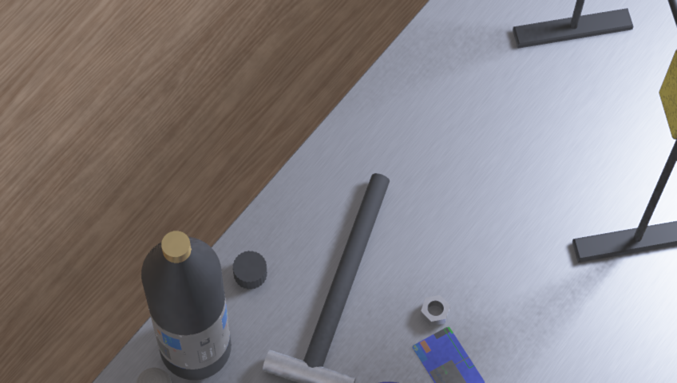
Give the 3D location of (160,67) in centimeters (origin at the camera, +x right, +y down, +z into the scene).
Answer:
(-32.8, -23.0, 298.4)

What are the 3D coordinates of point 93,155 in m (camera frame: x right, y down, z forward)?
(-0.440, -0.064, 2.903)

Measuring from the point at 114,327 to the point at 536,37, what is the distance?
98.6 cm

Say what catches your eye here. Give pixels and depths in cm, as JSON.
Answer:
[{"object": "cap", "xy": [250, 270], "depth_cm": 199.7}, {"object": "hammer", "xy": [334, 298], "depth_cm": 198.1}]

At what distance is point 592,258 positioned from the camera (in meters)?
2.03

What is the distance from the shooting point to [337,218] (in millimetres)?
2056

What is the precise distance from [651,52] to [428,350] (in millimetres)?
528

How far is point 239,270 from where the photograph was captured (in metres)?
2.00

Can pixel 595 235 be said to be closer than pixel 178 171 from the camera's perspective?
Yes

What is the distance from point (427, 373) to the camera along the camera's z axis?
1.97m

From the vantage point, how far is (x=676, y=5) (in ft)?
5.68

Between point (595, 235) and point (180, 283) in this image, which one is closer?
point (180, 283)

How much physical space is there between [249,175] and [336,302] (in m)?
0.94

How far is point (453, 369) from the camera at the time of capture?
1.97 m

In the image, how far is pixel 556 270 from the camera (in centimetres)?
202.8

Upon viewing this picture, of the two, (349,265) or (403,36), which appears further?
(403,36)

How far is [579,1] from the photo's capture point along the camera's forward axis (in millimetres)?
2106

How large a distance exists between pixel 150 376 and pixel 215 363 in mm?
80
